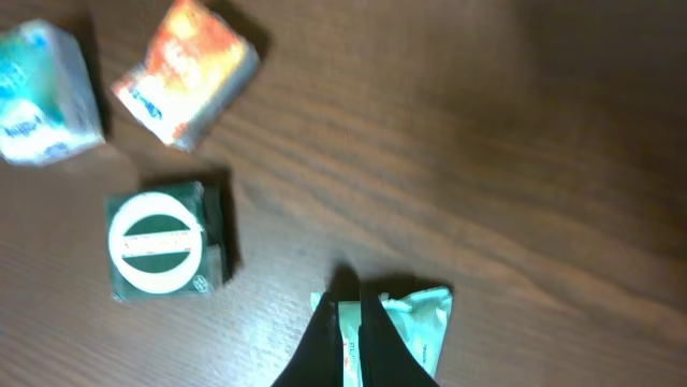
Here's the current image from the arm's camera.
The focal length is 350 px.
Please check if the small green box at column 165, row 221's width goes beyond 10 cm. no
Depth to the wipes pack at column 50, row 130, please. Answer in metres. approximately 0.204 m
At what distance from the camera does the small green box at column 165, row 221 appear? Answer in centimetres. approximately 19.8 cm
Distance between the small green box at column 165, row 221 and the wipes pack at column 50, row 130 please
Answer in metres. approximately 0.089 m
